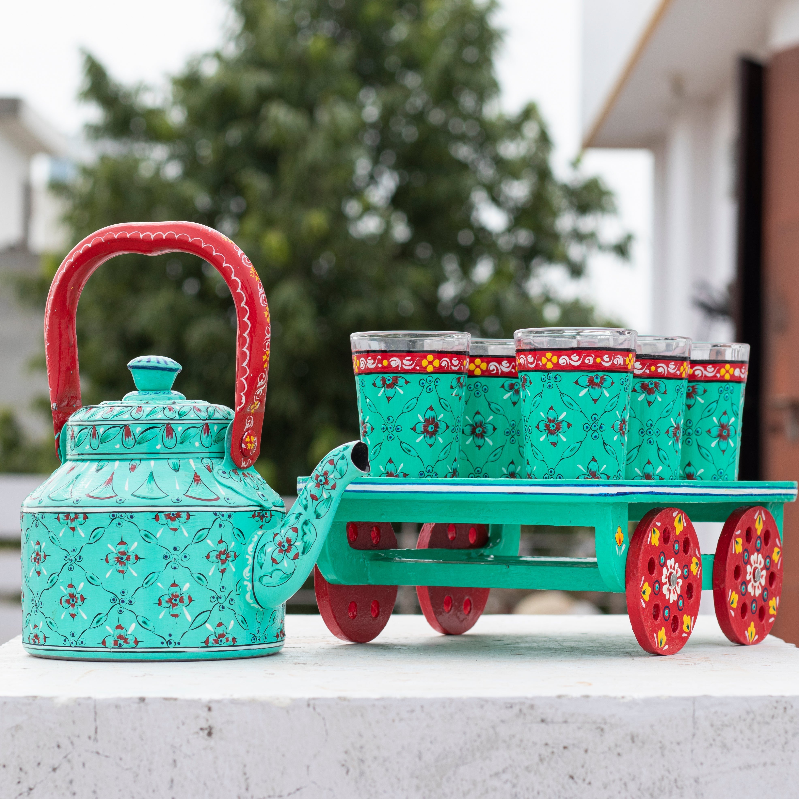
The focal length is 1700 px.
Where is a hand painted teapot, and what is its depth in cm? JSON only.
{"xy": [165, 491], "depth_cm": 89.4}
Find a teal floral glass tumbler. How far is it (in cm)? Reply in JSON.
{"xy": [574, 399], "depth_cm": 92.5}
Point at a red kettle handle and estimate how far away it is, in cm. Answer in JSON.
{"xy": [157, 246], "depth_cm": 93.4}
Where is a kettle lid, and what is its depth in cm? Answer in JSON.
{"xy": [148, 419], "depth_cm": 91.5}
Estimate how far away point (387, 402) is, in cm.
96.0
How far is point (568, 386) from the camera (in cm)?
92.6
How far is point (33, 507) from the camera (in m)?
0.912
